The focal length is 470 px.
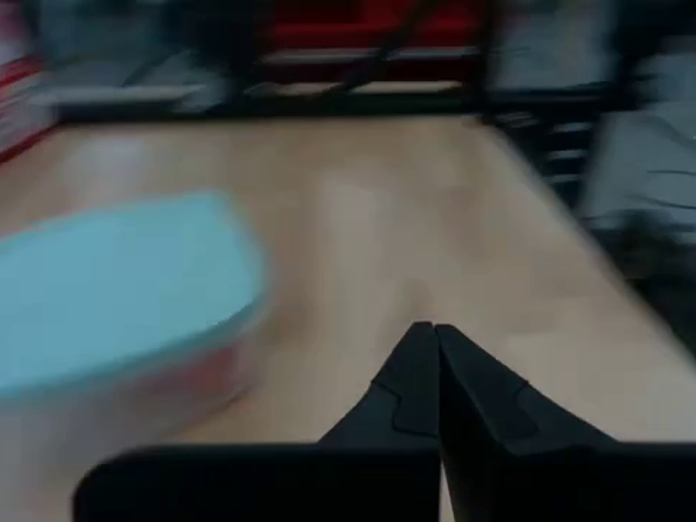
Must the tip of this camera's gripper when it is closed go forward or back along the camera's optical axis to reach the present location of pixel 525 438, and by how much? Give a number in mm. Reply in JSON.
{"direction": "back", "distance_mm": 51}

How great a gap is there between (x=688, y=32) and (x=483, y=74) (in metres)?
0.300

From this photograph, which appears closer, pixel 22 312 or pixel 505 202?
pixel 22 312

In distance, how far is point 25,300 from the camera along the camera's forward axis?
0.880 ft

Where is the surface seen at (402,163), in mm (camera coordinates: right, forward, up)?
(68, 575, 120)

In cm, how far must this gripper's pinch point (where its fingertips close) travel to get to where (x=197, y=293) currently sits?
18.8

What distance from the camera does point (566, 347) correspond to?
12.35 inches

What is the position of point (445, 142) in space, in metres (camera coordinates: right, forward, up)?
(0.132, 0.623, 0.159)

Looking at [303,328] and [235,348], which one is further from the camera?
[303,328]

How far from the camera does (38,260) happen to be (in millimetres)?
298

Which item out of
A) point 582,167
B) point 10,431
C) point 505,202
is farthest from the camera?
point 582,167

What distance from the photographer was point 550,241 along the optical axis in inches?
16.61

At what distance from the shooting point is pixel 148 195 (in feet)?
1.729

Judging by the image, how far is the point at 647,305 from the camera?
34.2 cm

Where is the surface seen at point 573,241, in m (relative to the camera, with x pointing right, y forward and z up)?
(0.211, 0.420, 0.018)

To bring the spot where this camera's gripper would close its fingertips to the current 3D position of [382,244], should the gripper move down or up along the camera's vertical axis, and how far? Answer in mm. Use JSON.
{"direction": "up", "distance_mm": 35}

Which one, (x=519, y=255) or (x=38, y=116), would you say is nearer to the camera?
(x=519, y=255)

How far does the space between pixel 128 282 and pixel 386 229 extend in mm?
241

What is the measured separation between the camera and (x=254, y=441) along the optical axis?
0.917 feet

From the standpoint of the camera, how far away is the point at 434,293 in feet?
1.211

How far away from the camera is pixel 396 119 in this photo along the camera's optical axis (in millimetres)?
703

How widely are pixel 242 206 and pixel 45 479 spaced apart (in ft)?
0.972

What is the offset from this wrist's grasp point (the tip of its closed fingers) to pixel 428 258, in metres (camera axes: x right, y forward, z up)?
(0.050, 0.299, 0.022)

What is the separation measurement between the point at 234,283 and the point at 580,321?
0.246 meters

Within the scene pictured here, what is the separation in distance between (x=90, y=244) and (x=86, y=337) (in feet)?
0.280

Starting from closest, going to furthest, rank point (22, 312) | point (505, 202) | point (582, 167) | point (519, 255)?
point (22, 312)
point (519, 255)
point (505, 202)
point (582, 167)

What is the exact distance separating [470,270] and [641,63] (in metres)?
0.555
